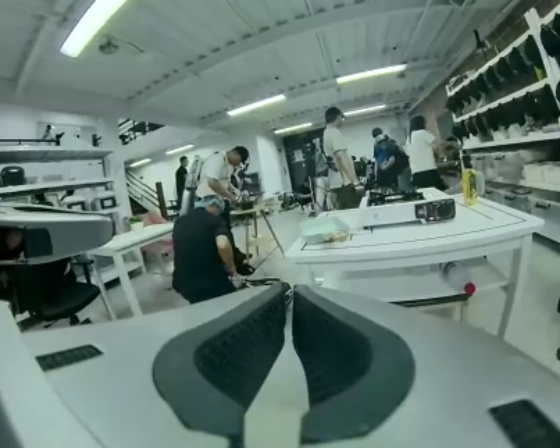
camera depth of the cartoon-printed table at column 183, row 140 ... cartoon-printed table not found
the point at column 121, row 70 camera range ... 6.9 feet
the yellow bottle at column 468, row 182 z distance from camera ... 2.2 feet
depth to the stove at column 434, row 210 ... 2.0 feet
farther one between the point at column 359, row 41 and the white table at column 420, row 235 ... the point at column 359, row 41
